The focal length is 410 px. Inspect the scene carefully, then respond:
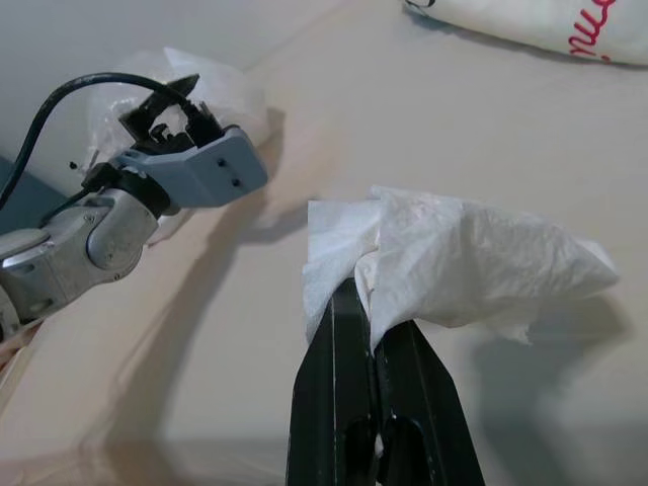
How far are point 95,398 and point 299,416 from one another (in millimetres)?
443

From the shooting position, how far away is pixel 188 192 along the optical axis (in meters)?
0.282

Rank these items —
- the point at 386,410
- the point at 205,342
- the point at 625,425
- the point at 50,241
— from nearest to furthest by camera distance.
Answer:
1. the point at 386,410
2. the point at 625,425
3. the point at 50,241
4. the point at 205,342

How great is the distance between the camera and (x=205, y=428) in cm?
29.8

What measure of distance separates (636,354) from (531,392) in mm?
44

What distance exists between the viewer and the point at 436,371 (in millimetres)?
70

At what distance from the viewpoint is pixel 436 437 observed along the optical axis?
0.201 feet

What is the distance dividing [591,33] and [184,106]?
28.8cm

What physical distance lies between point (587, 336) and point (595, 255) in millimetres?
85

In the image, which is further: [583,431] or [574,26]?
[574,26]

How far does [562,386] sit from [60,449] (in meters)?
0.451

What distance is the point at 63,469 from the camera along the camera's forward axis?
383 mm

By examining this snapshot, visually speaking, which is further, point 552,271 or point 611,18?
point 611,18

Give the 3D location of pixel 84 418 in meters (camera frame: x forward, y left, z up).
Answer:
(0.410, 0.237, -0.180)

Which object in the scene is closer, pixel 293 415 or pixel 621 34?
pixel 293 415

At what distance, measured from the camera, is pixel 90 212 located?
265mm

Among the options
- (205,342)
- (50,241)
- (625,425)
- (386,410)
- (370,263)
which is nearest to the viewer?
(386,410)

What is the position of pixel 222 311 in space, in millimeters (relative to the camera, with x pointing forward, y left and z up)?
(373, 91, -67)

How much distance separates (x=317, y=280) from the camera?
0.340 feet

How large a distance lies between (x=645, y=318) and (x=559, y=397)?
0.050m

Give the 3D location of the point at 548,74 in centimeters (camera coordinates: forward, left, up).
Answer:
(31.9, -17.6, 12.7)

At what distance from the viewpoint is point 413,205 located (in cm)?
10.5

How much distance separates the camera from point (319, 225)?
0.129m
